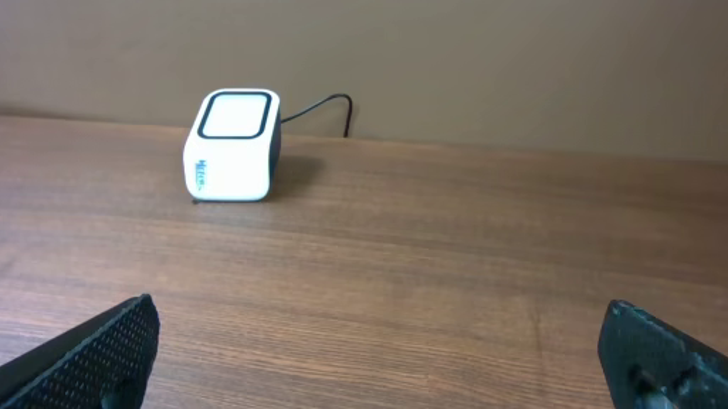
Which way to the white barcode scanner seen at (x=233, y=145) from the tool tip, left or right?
left
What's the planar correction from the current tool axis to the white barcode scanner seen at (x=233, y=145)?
left: 0.154 metres and down: 0.122 metres
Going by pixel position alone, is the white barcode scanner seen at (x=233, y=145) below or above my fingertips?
above
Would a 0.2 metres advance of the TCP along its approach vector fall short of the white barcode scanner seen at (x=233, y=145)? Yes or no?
yes
